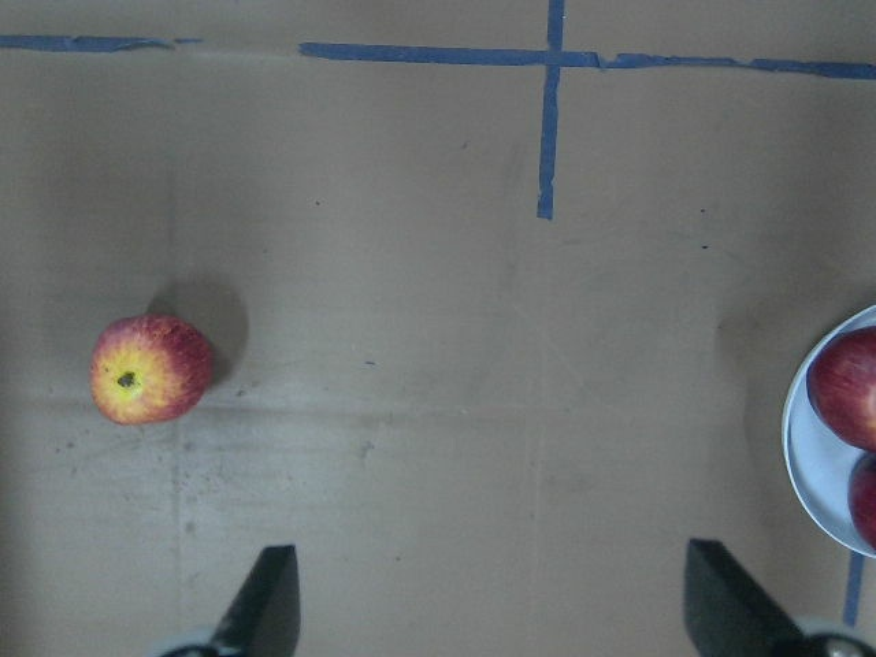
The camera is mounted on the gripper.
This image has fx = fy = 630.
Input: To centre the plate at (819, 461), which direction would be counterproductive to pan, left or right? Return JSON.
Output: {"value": "left"}
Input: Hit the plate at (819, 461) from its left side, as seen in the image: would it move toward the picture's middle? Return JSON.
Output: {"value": "no"}
